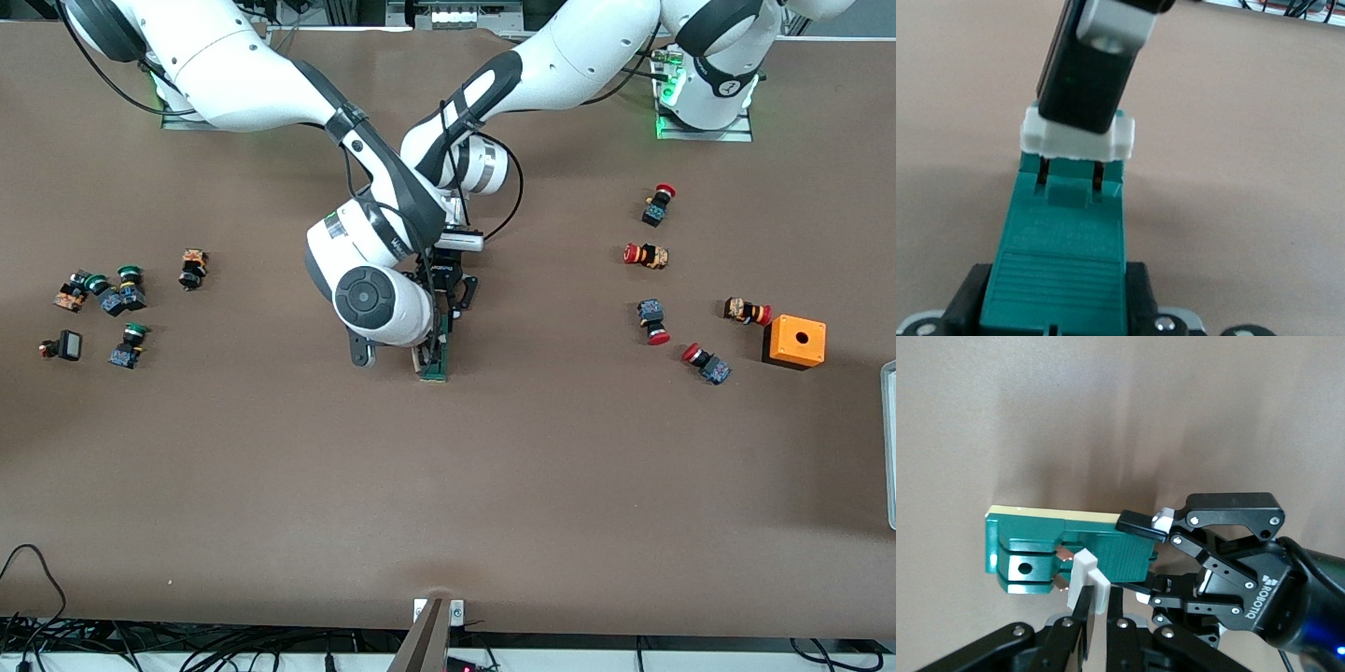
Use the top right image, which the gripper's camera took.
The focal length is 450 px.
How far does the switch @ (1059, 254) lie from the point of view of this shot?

14.4 centimeters.

